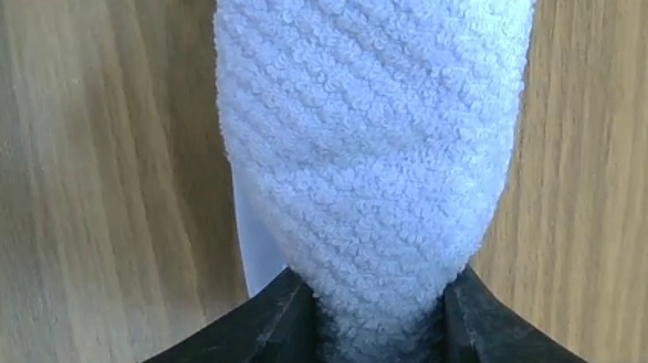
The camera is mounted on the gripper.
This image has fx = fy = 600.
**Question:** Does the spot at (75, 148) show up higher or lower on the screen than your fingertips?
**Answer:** Higher

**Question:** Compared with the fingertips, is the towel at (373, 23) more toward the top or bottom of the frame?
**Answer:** Top

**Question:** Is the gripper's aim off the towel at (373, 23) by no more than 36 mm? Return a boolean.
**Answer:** False

